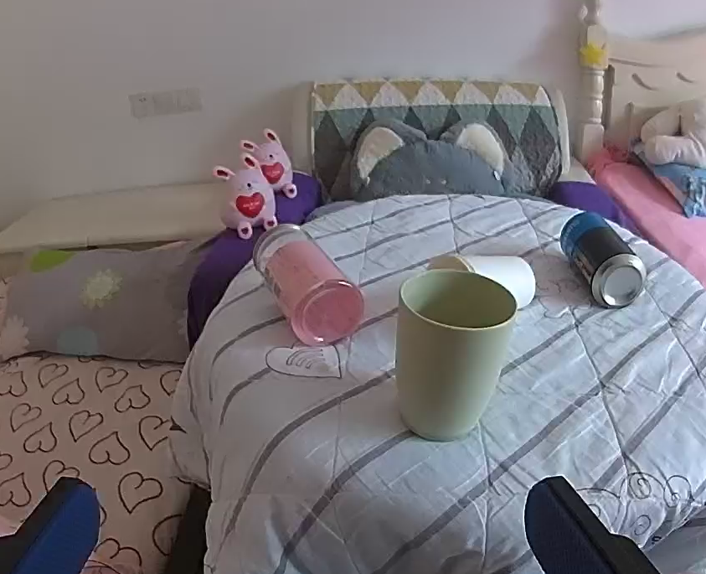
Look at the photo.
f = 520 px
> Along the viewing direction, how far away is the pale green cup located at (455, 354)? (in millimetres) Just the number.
307
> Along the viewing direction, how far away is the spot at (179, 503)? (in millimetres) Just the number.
802
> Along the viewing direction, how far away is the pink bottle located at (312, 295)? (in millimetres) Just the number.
434
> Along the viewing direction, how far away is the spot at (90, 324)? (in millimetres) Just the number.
1141
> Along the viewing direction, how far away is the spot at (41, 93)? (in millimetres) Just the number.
1541
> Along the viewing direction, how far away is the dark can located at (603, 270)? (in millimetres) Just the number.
472
